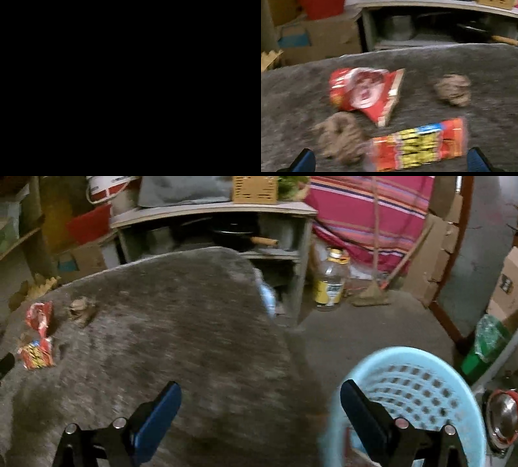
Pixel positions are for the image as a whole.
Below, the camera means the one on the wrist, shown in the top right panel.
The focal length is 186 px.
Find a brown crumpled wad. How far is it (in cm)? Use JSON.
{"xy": [340, 138], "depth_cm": 17.3}
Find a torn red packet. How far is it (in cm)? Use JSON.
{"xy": [367, 93], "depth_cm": 24.1}
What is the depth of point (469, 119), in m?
0.23
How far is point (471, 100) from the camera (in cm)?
25.2
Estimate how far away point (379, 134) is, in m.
0.22
